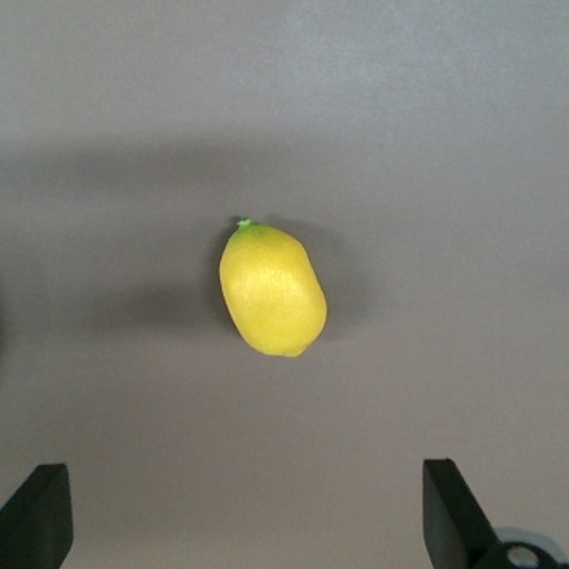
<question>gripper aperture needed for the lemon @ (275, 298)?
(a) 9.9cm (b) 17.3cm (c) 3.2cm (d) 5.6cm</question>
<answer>d</answer>
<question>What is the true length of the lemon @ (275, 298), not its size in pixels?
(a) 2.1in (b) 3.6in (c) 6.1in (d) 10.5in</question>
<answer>b</answer>
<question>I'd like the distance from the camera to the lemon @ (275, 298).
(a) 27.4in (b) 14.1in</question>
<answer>b</answer>
